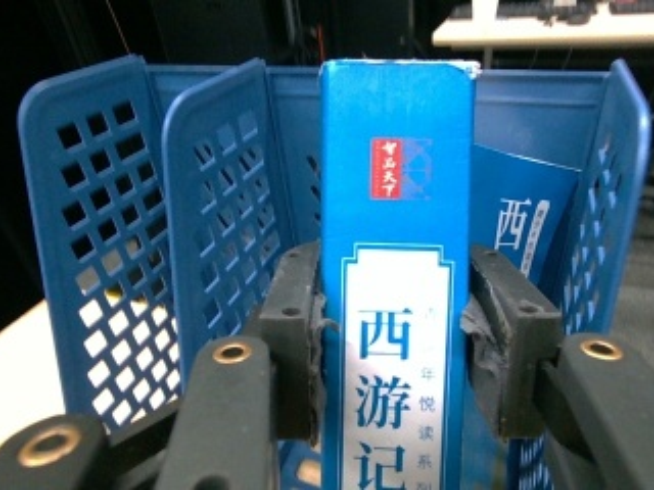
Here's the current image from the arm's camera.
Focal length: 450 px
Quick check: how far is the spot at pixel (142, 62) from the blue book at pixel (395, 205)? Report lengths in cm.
23.4 centimeters.
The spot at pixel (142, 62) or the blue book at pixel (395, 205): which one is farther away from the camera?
The spot at pixel (142, 62).
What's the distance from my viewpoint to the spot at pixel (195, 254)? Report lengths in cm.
20.4 centimeters.
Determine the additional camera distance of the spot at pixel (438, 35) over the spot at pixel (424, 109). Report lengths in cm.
119.5 centimeters.
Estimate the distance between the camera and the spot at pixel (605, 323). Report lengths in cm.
12.9 centimeters.
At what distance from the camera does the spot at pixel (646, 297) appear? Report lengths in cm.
130.4 centimeters.
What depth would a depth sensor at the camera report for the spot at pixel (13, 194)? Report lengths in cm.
126.9 centimeters.
